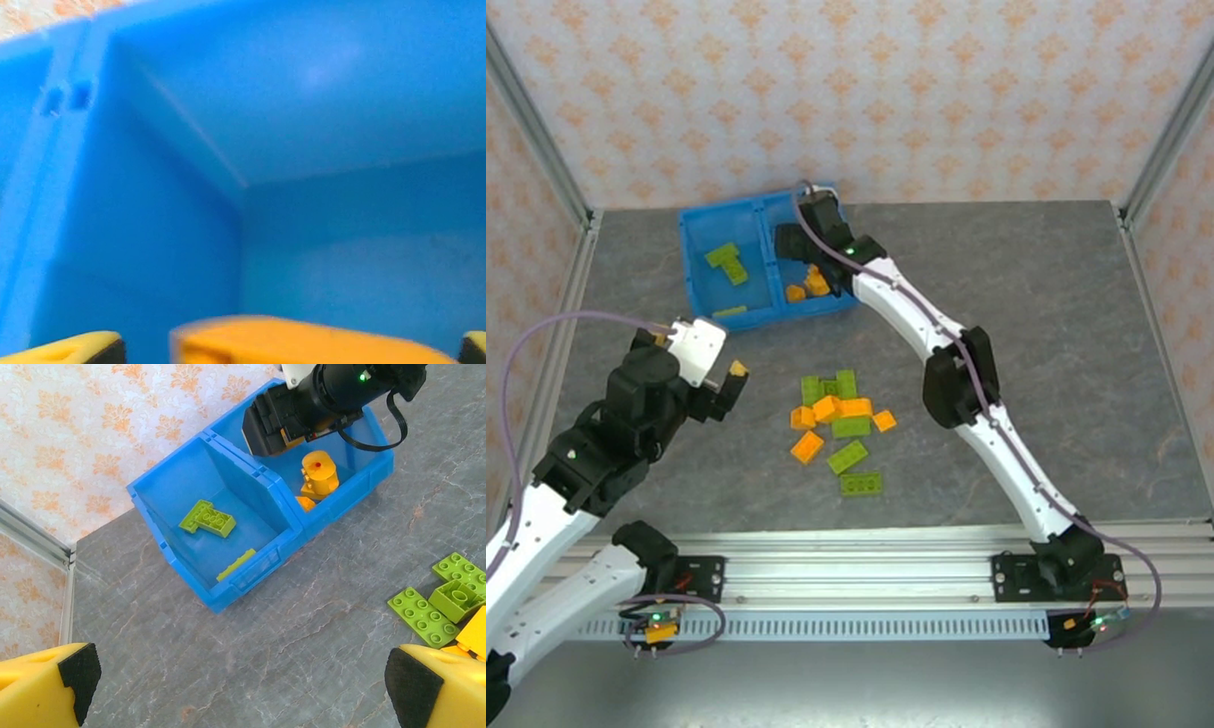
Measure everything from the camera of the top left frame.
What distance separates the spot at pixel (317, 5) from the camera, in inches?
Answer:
about 5 in
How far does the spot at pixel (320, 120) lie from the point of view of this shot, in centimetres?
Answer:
about 18 cm
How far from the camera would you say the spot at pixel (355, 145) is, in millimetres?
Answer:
about 193 mm
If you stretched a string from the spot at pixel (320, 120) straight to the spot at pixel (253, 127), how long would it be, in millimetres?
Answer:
about 28 mm
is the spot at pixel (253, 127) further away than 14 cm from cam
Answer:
yes
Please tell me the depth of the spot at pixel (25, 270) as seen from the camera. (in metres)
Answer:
about 0.11 m
